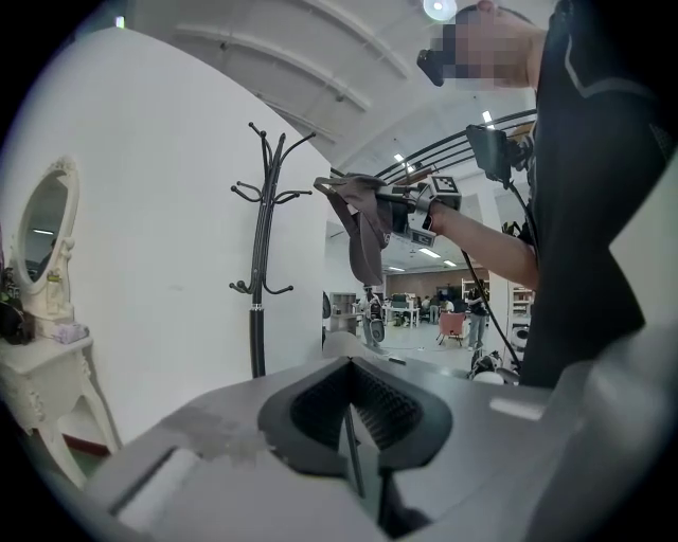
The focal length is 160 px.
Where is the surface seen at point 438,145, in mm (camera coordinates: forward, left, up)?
(2252, -1805, 2422)

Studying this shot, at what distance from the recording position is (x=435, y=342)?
363.2 centimetres

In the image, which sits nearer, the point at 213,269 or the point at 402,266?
the point at 213,269

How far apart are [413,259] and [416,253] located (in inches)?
13.47

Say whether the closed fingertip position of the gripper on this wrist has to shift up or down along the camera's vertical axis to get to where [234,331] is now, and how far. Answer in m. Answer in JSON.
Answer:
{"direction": "down", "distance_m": 0.236}

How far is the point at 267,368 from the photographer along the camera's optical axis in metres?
0.748

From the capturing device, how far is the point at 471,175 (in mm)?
1661

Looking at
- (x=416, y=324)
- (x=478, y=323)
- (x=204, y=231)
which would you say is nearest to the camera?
(x=204, y=231)

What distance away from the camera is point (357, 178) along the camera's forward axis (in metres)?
0.346

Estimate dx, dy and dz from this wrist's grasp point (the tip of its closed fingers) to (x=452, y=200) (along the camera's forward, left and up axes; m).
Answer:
(0.182, -0.235, 0.215)

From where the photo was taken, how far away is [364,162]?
5.256 metres

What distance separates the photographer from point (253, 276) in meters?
0.500

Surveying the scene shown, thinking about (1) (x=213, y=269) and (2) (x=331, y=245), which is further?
(2) (x=331, y=245)

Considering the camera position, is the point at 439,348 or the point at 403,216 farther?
the point at 439,348

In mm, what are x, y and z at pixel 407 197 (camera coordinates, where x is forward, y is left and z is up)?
(324, -146, 172)

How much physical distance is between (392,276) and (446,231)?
6.625 meters

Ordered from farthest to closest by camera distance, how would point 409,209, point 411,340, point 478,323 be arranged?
point 411,340 > point 478,323 > point 409,209

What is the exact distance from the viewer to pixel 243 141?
0.722 m

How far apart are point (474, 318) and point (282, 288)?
4.075 m

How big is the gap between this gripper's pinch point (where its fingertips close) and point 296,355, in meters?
0.913

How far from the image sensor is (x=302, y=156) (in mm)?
989

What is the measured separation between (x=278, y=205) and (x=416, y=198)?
82.2 cm

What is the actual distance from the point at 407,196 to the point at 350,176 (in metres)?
0.148

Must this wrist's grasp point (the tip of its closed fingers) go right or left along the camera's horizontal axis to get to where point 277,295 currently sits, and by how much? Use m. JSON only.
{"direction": "left", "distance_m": 0.364}

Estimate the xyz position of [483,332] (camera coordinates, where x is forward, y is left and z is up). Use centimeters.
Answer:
(281.9, -323.5, -135.6)

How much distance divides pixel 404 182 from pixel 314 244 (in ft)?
9.416

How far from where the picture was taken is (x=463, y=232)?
0.938ft
